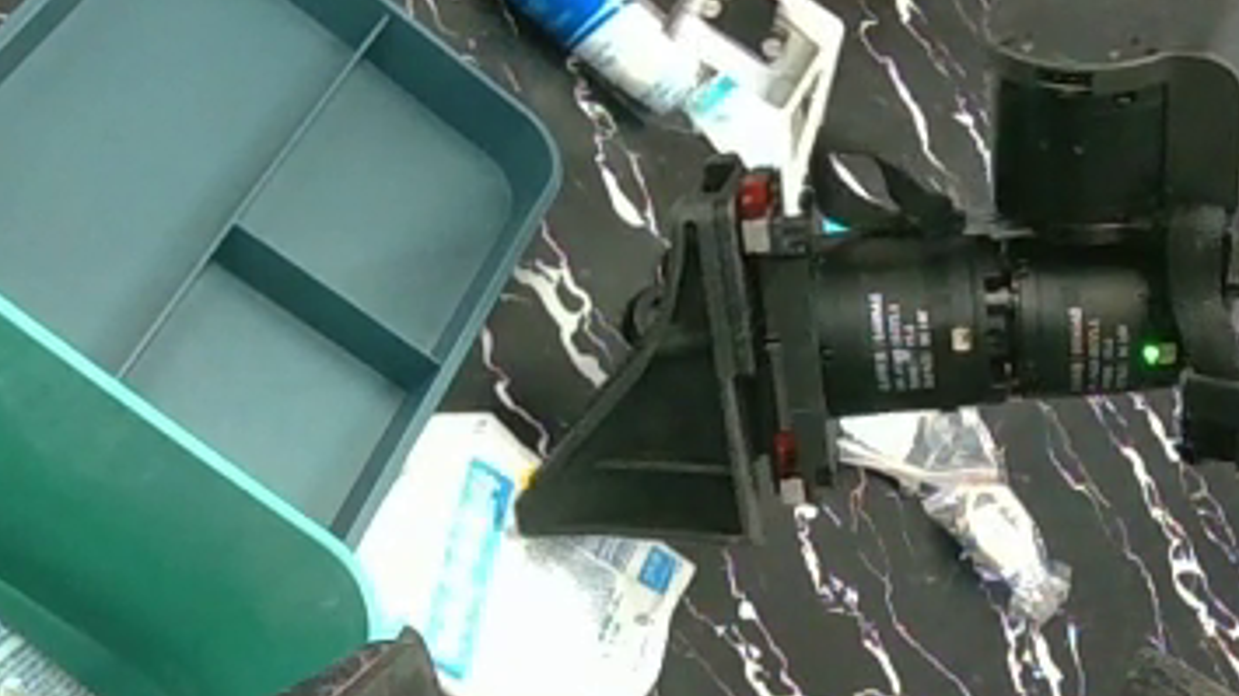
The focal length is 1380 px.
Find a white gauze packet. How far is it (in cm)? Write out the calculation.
Location: (547, 627)
Edges: (382, 501), (656, 676)
Size in pixels = sqrt((656 - 382)^2 + (676 - 501)^2) = 325 px
Actual size: about 10.4 cm
Distance = focal length * actual size / size in pixels = 1380 * 10.4 / 325 = 44.2 cm
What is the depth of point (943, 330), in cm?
39.1
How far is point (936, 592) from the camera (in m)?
0.57
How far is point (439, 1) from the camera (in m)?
0.51
